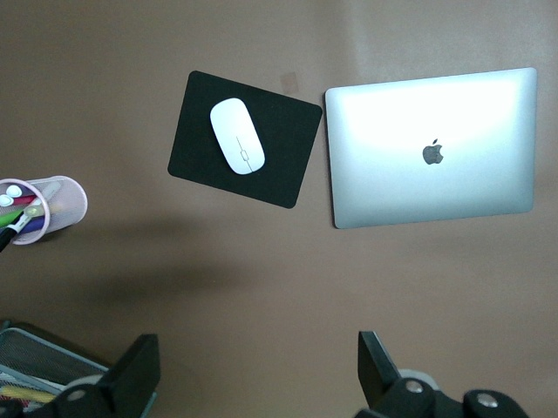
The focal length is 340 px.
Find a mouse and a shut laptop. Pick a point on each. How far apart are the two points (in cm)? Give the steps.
Mouse: pixel (236, 147), depth ≈ 49.4 cm
Shut laptop: pixel (431, 147), depth ≈ 50.0 cm
Gap in the image plane ≈ 28.8 cm
Depth gap = 50.0 − 49.4 = 0.6 cm
Distance = √(gap in the image plane² + depth gap²) = √(28.8² + 0.6²) = 28.8 cm
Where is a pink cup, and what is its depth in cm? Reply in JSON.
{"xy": [57, 204], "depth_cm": 47.4}
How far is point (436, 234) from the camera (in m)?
0.53
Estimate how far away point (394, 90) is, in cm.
48.7
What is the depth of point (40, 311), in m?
0.58
